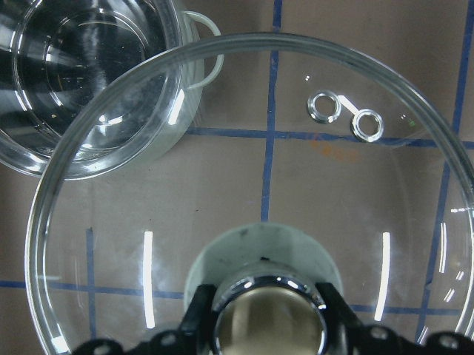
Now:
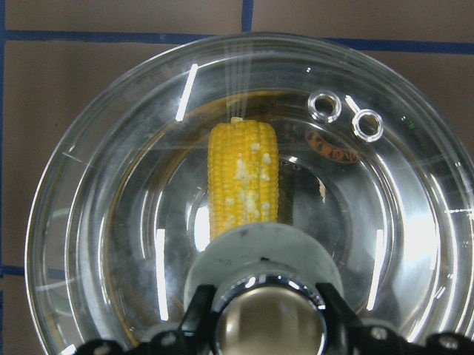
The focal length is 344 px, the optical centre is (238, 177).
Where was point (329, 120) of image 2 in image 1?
moved
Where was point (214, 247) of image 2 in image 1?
moved
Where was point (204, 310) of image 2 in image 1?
on the gripper
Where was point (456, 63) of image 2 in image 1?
out of view
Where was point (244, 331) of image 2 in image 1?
moved
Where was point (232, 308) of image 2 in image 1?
moved
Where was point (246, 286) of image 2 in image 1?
moved
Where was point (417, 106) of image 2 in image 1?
moved
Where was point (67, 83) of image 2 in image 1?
out of view
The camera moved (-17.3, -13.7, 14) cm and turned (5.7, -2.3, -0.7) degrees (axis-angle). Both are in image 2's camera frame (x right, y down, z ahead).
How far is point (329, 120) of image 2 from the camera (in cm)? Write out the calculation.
Match in image 1: it moved, so can't triangulate
Depth ≈ 22.4 cm
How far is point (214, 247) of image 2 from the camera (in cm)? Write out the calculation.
Match in image 1: it moved, so can't triangulate
Depth ≈ 15.8 cm
